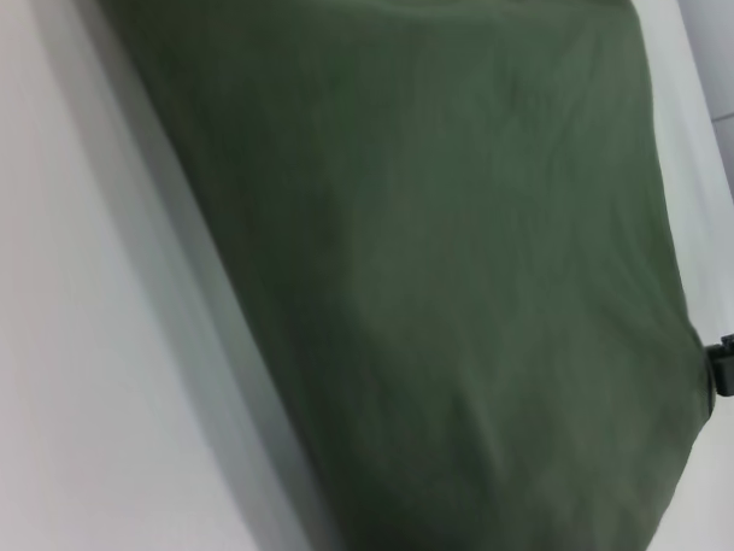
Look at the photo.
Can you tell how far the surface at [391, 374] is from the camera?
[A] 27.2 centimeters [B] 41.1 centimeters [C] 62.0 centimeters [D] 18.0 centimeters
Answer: D
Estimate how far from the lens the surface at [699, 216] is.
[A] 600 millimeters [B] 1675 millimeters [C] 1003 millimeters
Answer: A
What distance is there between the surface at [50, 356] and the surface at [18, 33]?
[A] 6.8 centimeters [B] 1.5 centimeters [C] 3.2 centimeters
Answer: A
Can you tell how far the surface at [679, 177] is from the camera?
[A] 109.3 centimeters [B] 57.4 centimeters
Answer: B
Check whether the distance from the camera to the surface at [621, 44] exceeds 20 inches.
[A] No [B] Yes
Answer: A
